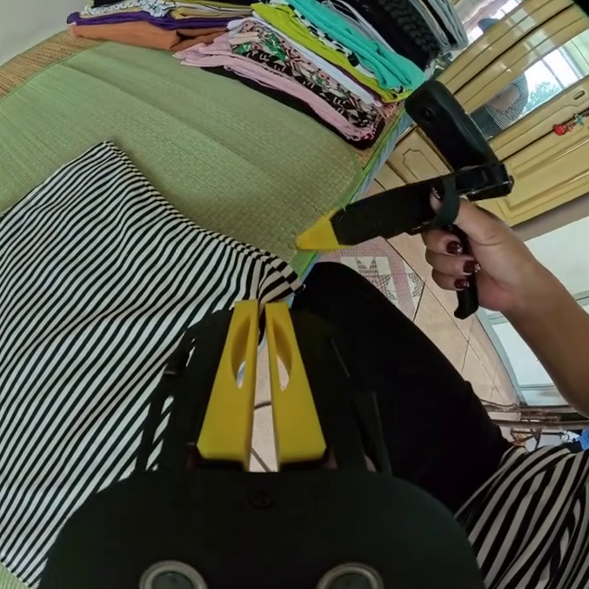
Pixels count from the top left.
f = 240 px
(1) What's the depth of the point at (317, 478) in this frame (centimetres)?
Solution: 5 cm.
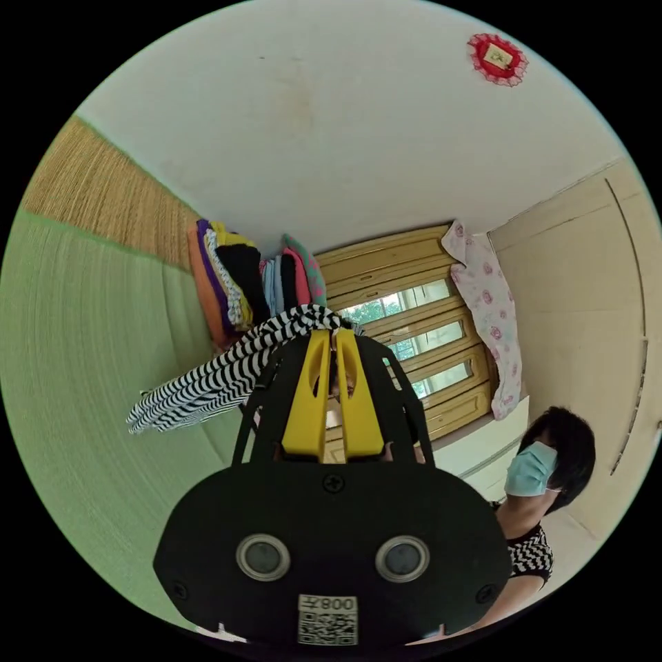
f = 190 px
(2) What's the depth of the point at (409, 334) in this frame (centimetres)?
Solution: 175 cm.
